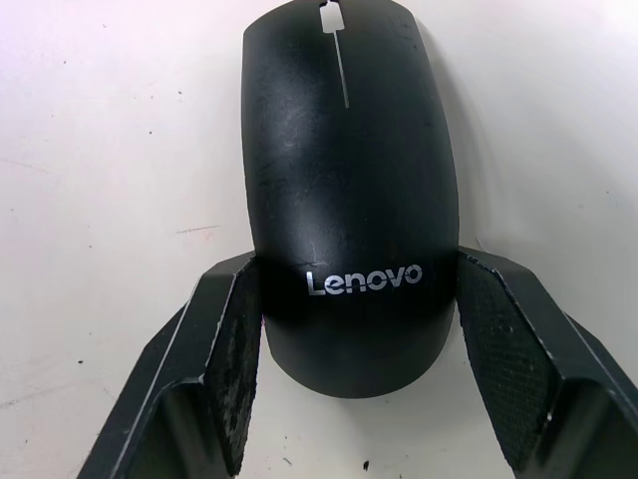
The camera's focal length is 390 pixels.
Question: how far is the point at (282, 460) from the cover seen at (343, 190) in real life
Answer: approx. 6.6 cm

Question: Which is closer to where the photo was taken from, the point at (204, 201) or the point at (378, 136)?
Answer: the point at (378, 136)

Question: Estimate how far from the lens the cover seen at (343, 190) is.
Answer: approx. 8.6 cm

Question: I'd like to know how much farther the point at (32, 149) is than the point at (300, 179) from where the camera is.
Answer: approx. 3.2 cm

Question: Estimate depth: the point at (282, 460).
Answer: approx. 9.2 cm

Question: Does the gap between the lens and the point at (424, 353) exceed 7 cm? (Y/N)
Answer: Y

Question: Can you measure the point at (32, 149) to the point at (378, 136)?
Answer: approx. 10.8 cm

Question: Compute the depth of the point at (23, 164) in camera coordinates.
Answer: approx. 11.9 cm

